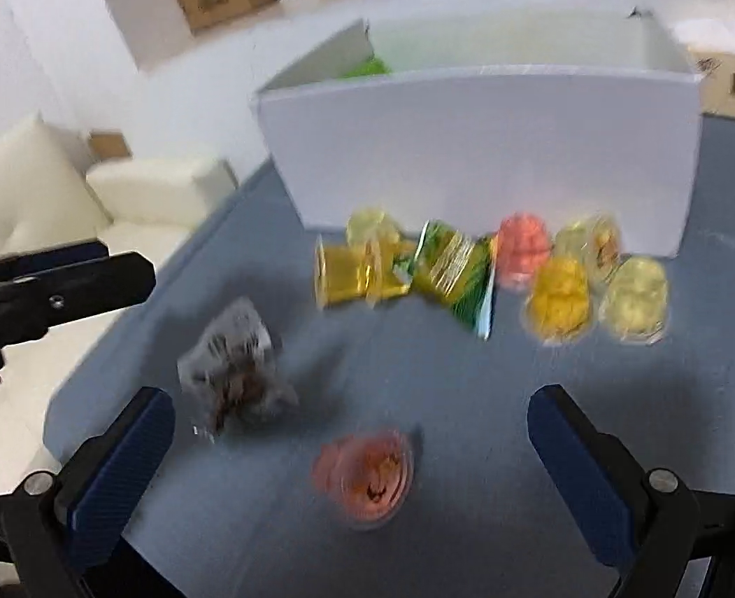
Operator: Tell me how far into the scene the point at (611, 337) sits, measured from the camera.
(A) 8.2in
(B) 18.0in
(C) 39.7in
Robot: (A) 8.2in
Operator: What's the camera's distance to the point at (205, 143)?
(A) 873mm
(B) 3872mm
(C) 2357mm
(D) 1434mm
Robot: (A) 873mm
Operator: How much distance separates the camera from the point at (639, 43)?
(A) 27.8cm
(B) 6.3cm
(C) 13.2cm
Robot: (A) 27.8cm
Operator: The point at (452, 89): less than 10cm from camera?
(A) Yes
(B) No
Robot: (B) No
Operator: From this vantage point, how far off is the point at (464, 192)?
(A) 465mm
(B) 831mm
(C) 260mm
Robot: (C) 260mm
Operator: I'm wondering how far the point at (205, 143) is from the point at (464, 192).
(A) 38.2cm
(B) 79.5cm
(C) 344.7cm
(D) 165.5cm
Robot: (B) 79.5cm
